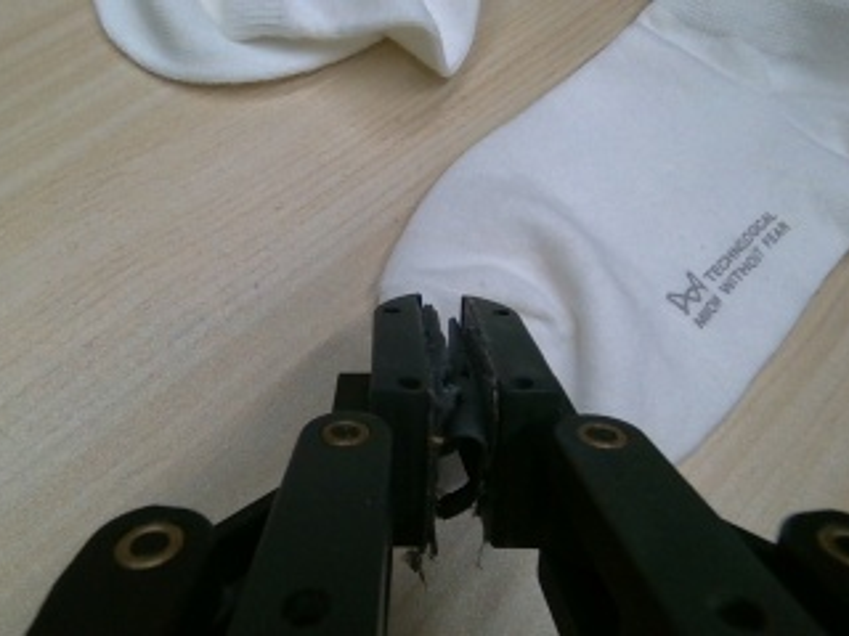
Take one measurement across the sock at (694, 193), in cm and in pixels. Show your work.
Actual span: about 8.2 cm
Opposite edges: (573, 74), (804, 300)
Span in the image = sqrt((804 - 573)^2 + (300 - 74)^2) = 323 px
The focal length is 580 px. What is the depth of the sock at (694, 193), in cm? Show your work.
Depth = focal length * actual span / span in the image = 580 * 8.2 / 323 = 14.7 cm
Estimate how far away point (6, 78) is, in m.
0.127
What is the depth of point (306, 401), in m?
0.109
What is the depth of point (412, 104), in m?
0.144
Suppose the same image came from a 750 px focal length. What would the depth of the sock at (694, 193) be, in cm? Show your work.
Depth = focal length * actual span / span in the image = 750 * 8.2 / 323 = 19.0 cm
